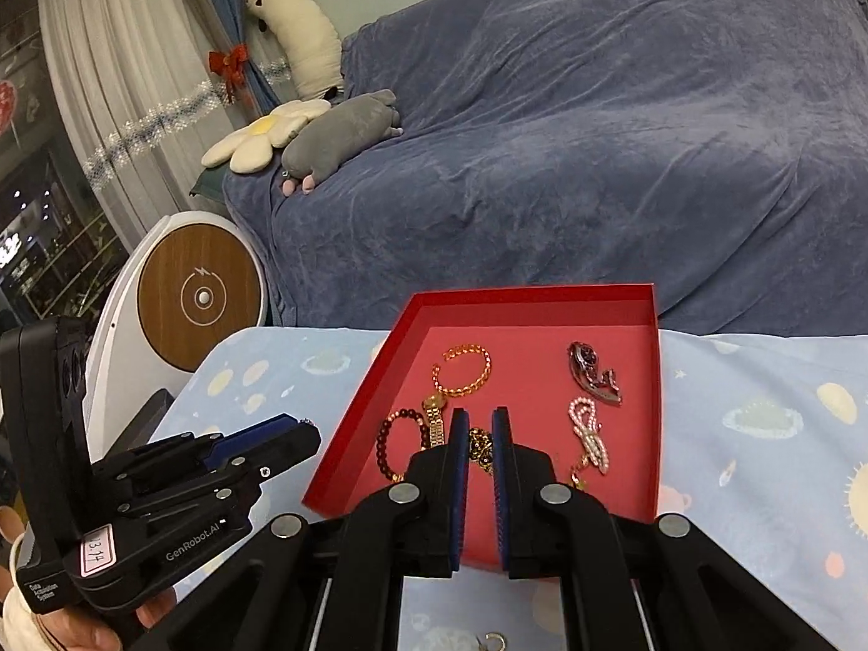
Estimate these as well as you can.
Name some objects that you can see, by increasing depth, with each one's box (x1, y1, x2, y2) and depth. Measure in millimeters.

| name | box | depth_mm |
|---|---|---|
| red box | [304, 285, 661, 568] | 378 |
| white plush toy | [202, 98, 330, 174] | 1023 |
| gray plush toy | [282, 89, 403, 196] | 1051 |

